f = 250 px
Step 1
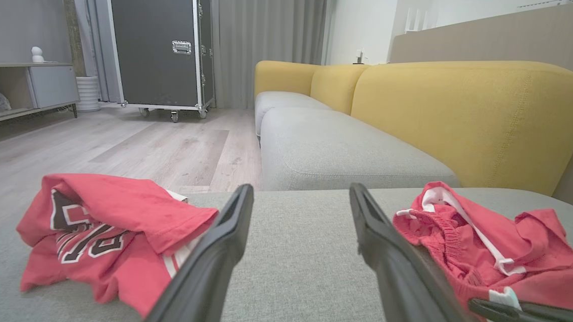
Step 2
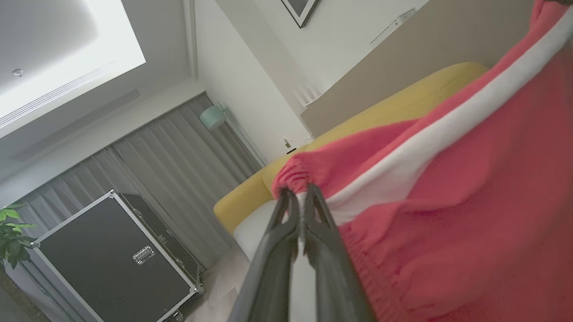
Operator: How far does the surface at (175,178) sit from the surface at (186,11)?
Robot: 6.4 feet.
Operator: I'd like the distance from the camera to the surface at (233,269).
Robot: 8.1 feet.
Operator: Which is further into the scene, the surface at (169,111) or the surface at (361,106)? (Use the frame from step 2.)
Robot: The surface at (169,111).
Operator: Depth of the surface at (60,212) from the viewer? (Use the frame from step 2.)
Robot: 9.4 feet.
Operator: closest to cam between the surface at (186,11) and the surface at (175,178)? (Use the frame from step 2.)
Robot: The surface at (186,11).
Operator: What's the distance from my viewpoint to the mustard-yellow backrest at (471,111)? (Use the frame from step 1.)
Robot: 2.4 feet.
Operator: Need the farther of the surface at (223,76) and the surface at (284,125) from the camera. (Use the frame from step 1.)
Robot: The surface at (223,76).
